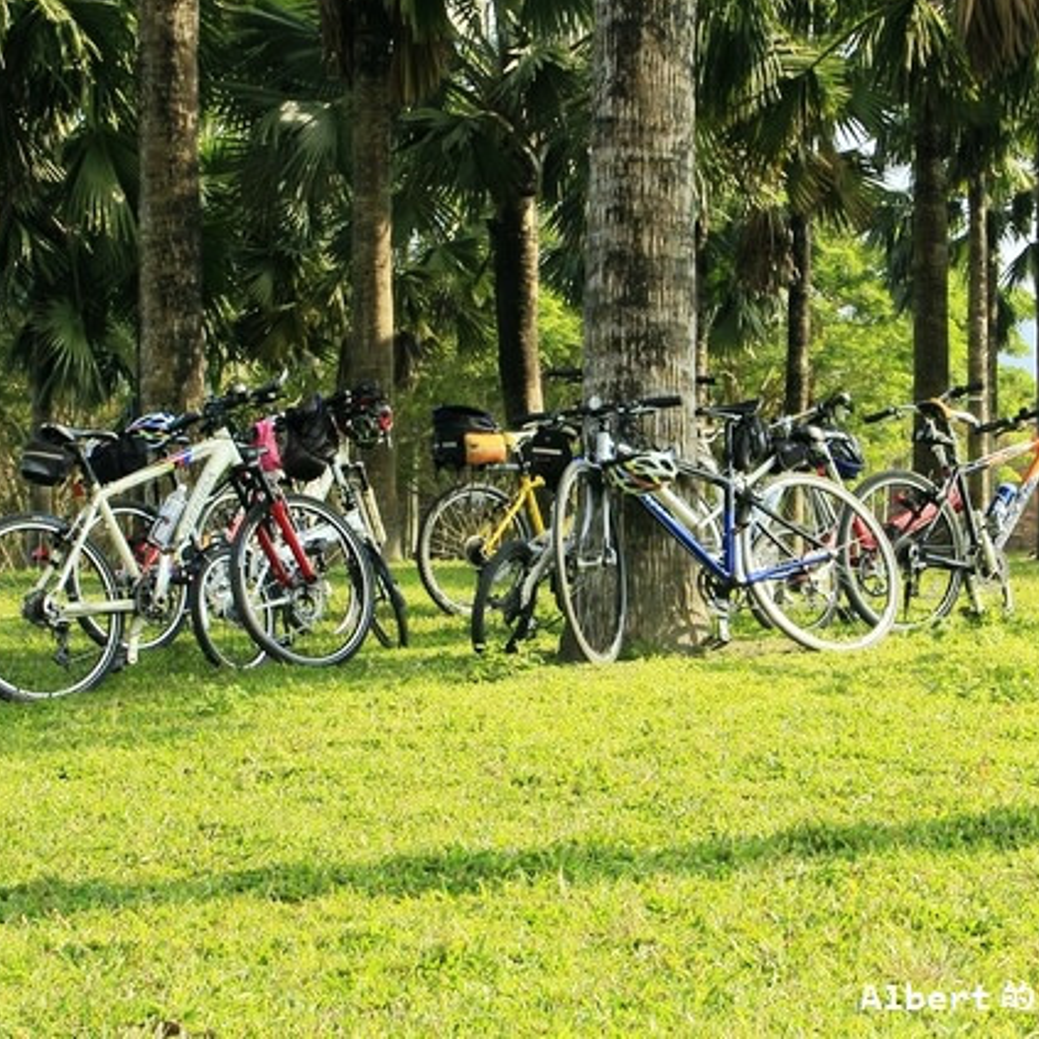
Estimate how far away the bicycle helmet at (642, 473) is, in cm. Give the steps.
Endpoints: (605, 474), (679, 469)
Real span ≈ 31.0 cm
Span in pixels = √((679 − 605)² + (474 − 469)²) = 74 px
Focal length ≈ 1740 px
Depth = focal length × real span / span in pixels = 1740 × 31.0 / 74 = 728.9 cm
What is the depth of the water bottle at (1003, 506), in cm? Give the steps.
Endpoints: (1009, 481), (995, 537)
Real span ≈ 28.0 cm
Span in pixels = √((1009 − 995)² + (537 − 481)²) = 58 px
Depth = focal length × real span / span in pixels = 1740 × 28.0 / 58 = 840.0 cm
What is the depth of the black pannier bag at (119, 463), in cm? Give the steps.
Endpoints: (91, 467), (147, 444)
Real span ≈ 25.7 cm
Span in pixels = √((147 − 91)² + (467 − 444)²) = 61 px
Depth = focal length × real span / span in pixels = 1740 × 25.7 / 61 = 733.1 cm
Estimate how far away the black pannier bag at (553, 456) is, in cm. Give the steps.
Endpoints: (563, 427), (535, 475)
Real span ≈ 26.5 cm
Span in pixels = √((563 − 535)² + (475 − 427)²) = 56 px
Depth = focal length × real span / span in pixels = 1740 × 26.5 / 56 = 823.4 cm
